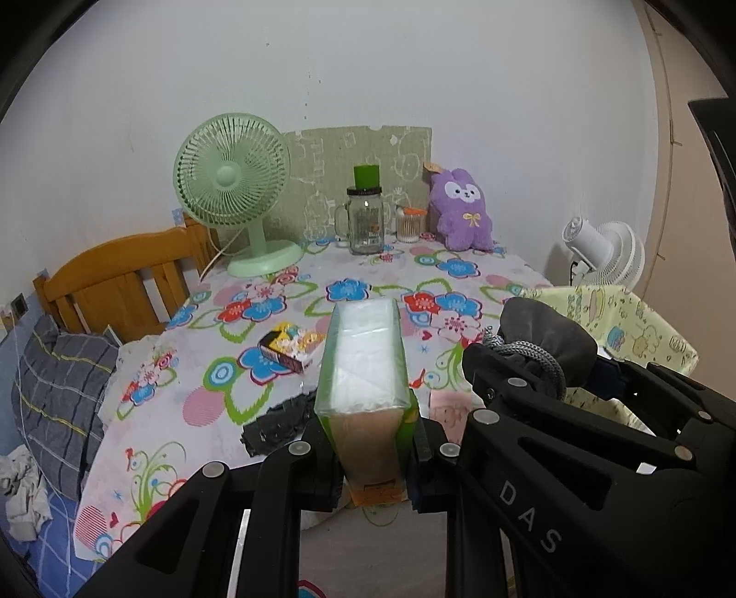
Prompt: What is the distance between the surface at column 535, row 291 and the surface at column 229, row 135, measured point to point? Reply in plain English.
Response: The direct distance between the surface at column 535, row 291 and the surface at column 229, row 135 works out to 48.1 cm.

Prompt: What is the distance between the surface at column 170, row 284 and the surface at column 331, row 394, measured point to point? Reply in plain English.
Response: The direct distance between the surface at column 170, row 284 and the surface at column 331, row 394 works out to 81.1 cm.

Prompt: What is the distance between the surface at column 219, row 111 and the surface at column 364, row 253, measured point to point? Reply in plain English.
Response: The direct distance between the surface at column 219, row 111 and the surface at column 364, row 253 works out to 50.8 cm.

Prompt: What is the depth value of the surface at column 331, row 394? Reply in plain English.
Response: Seen from the camera, the surface at column 331, row 394 lies at a depth of 6.8 cm.

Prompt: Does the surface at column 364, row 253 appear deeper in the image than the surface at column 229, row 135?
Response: Yep

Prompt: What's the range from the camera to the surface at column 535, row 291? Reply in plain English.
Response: Seen from the camera, the surface at column 535, row 291 lies at a depth of 23.7 cm.

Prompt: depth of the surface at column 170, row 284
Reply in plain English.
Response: The z-distance from the camera to the surface at column 170, row 284 is 64.7 cm.

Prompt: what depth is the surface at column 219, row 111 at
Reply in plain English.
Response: The depth at the surface at column 219, row 111 is 45.9 cm.

